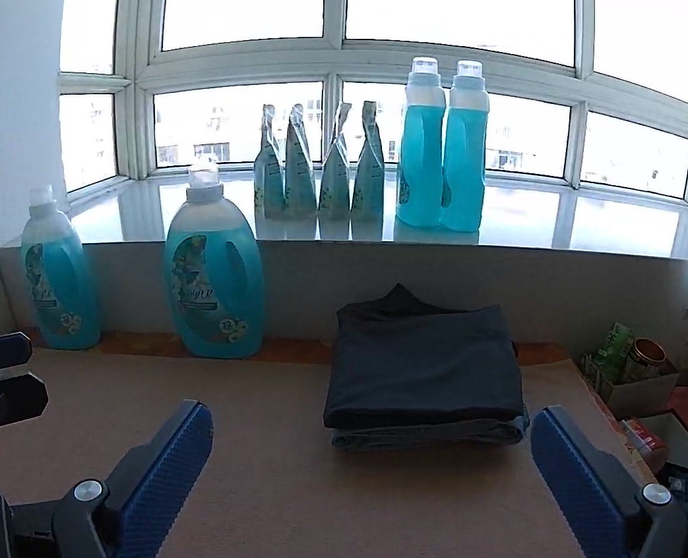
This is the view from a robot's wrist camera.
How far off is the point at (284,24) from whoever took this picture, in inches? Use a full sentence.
Seen from the camera, the point at (284,24) lies at a depth of 45.5 in.

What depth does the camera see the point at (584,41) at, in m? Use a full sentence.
The estimated depth of the point at (584,41) from the camera is 1.105 m.

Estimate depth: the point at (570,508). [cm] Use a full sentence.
The camera is separated from the point at (570,508) by 7.8 cm.

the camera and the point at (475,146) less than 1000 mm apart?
Yes.

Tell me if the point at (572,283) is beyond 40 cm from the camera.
Yes.

